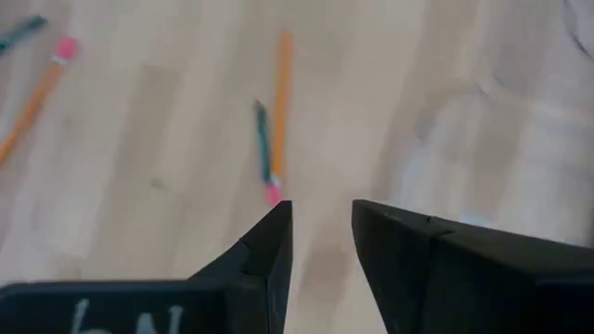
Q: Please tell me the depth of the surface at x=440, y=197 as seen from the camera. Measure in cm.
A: About 32.1cm.
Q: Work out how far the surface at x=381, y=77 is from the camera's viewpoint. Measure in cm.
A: About 32.6cm.
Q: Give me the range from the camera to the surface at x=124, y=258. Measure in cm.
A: About 32.5cm.
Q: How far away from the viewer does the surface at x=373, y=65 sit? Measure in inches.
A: About 12.9in.
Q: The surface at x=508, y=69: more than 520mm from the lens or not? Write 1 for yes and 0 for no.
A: 0
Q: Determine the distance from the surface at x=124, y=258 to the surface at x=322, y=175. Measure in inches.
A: About 9.2in.
